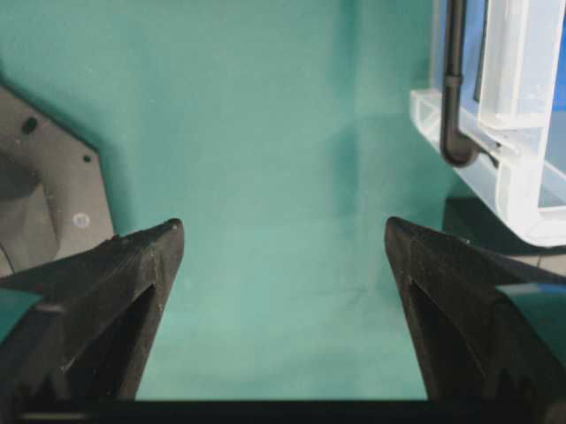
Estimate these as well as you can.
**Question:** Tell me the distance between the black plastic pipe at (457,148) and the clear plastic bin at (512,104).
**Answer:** A string stretched from the black plastic pipe at (457,148) to the clear plastic bin at (512,104) would measure 6.8 cm.

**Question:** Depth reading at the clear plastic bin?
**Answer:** The clear plastic bin is at a depth of 23.2 cm.

